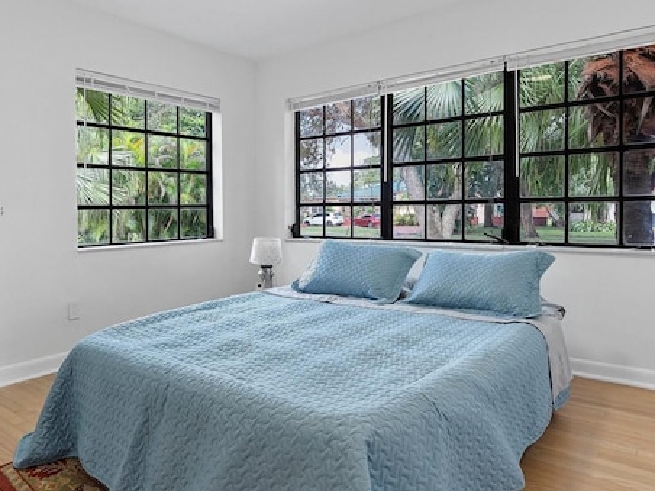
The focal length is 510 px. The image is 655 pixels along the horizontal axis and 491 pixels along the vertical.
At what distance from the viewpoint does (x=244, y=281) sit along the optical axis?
4813 millimetres

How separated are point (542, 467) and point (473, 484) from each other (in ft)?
2.45

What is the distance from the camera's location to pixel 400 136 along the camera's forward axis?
4.06m

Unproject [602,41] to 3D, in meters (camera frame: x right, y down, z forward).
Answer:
(1.65, -1.24, 3.16)

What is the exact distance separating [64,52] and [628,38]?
3554mm

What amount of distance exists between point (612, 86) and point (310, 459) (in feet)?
9.97

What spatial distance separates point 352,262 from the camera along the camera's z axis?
323 cm

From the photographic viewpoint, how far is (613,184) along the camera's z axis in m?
3.30

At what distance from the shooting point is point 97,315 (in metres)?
3.58

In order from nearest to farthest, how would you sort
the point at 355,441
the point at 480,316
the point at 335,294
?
the point at 355,441 < the point at 480,316 < the point at 335,294

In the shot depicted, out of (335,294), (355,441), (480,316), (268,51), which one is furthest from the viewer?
(268,51)

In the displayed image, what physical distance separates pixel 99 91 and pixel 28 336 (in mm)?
1796

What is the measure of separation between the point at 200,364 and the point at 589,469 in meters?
1.62

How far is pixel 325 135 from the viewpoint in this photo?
4.49 meters

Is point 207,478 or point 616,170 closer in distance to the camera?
point 207,478

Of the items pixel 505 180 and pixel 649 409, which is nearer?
pixel 649 409

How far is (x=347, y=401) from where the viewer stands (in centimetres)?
154

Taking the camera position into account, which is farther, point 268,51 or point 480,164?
point 268,51

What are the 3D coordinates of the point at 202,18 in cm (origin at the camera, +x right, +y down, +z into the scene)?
(-94, -170, 363)

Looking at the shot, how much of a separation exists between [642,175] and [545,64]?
910mm

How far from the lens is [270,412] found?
4.86 feet

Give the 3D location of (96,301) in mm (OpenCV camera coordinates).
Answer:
(-1668, 406, 3568)

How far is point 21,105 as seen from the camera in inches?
120
